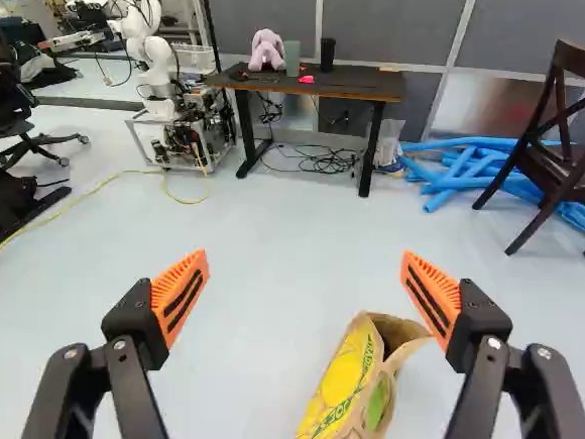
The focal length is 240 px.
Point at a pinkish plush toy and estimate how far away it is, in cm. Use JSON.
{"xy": [268, 51], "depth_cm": 147.2}
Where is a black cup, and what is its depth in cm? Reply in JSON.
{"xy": [327, 53], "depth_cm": 141.1}
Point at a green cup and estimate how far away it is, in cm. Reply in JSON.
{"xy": [290, 60], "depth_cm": 134.0}
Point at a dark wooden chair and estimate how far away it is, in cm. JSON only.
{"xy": [569, 147], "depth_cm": 94.5}
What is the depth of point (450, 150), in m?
1.81
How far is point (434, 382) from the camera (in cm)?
82.5
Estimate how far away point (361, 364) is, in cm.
69.4
